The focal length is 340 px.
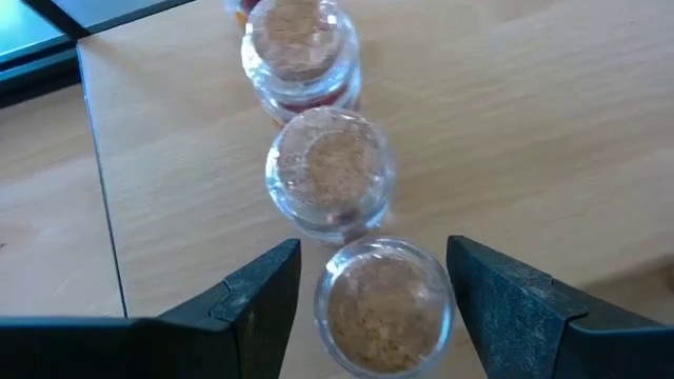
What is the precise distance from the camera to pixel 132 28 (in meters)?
0.182

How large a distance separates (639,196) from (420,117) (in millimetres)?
101

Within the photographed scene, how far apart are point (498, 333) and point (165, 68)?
186 mm

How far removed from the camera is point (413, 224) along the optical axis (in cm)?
15.1

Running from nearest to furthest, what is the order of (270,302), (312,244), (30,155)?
(270,302) < (312,244) < (30,155)

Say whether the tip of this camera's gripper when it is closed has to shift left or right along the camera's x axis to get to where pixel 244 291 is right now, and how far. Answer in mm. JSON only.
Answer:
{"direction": "left", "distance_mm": 29}

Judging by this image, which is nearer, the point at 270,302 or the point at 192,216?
the point at 270,302

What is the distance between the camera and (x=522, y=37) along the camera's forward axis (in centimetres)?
16.9

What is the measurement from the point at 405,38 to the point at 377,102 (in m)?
0.039

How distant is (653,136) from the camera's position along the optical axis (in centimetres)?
15.3

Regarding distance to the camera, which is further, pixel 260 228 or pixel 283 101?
pixel 260 228

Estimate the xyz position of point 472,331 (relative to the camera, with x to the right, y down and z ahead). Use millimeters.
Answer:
(35, 37, 90)

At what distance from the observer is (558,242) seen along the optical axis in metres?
0.145

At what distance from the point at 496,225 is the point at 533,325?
9.0 cm

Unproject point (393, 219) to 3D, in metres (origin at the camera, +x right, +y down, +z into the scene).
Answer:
(0.024, 0.012, 0.152)

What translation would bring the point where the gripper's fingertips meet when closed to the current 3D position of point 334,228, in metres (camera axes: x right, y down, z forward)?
(-0.012, -0.008, -0.007)

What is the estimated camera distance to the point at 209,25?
17.9 centimetres

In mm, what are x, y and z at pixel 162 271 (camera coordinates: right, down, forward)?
(-79, 35, 151)

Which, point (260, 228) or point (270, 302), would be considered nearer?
point (270, 302)

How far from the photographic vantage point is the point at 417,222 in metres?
0.151

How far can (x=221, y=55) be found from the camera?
0.574 feet

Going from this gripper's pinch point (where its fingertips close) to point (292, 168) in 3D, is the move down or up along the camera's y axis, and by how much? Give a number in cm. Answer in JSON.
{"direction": "up", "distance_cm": 2.6}

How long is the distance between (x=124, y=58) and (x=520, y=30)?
205mm

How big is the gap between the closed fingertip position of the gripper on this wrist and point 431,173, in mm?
63

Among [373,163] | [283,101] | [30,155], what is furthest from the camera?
[30,155]

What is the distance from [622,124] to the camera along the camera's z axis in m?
0.155

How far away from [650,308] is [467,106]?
0.471 ft
